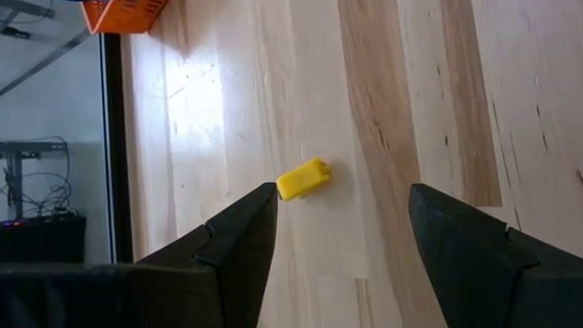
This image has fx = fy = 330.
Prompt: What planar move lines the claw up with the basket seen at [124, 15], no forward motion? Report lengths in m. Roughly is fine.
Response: Move the gripper 0.21 m left and 0.07 m up.

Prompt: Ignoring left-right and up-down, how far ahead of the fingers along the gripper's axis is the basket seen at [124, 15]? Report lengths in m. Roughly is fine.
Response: 0.28 m ahead.

